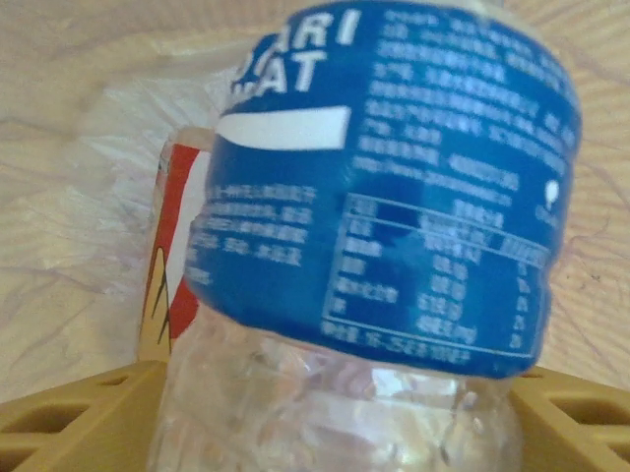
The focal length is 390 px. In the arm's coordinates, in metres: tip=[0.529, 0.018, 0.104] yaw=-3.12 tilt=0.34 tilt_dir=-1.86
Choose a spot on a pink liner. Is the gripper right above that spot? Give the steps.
Pink liner: pixel (60, 147)
Spot straight below the gripper: (294, 287)
Gap right in the image ~ -0.092 m
Gap up in the image ~ 0.059 m
Image right, in the arm's axes = (cos(yaw), sin(yaw)) = (cos(-3.12), sin(-3.12)) = (-1.000, -0.022)
Image up, in the arm's axes = (-sin(yaw), cos(yaw)) = (0.022, -1.000)
Move = gap right * image right + gap up * image up = -0.092 * (-1.000, -0.022) + 0.059 * (0.022, -1.000) = (0.093, -0.057) m
Target = tip + move = (0.529, 0.018) + (0.093, -0.057) = (0.622, -0.039) m
Distance to move = sqrt(0.093**2 + (-0.057)**2) = 0.109 m
Lined up (within 0.02 m)? 0.109 >= 0.02, so no
